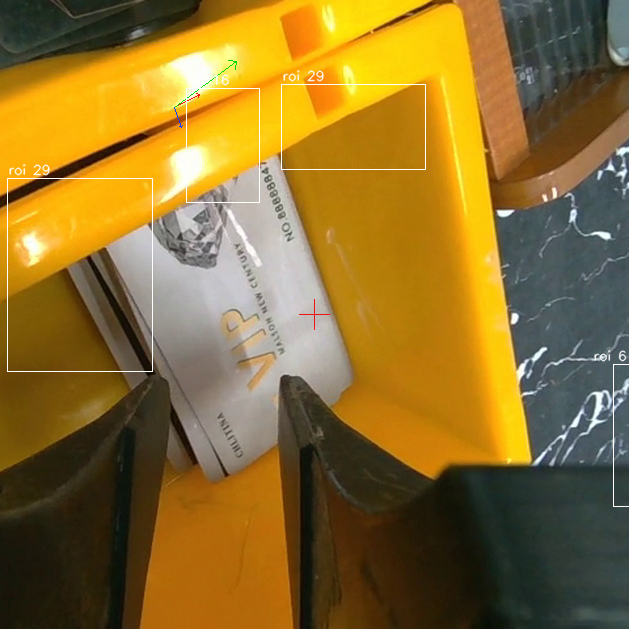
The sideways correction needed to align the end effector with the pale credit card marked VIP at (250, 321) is 8 mm to the right.
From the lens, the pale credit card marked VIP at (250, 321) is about 166 mm away.
